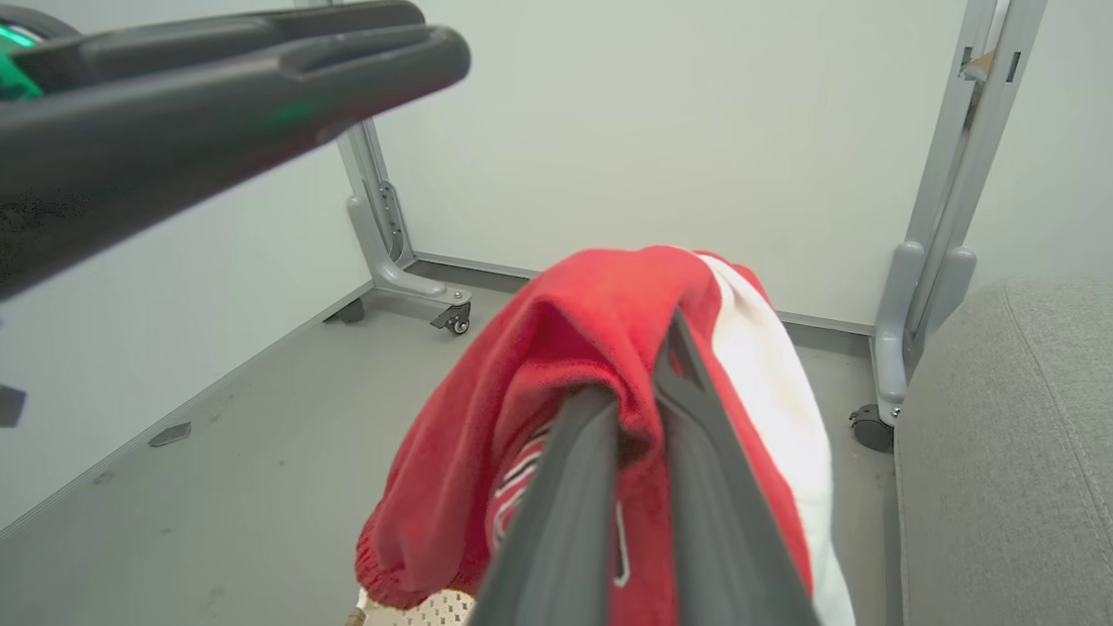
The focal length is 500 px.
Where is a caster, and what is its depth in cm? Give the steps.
Position in the image: (874, 432)
Edges: (857, 410), (887, 451)
Size in the image = √((887 − 857)² + (451 − 410)²) = 51 px
Real size ≈ 6.8 cm
Depth = focal length × real size / size in the image = 500 × 6.8 / 51 = 66.7 cm
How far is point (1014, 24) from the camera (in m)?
0.566
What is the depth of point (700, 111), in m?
0.741
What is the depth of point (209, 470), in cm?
70.1
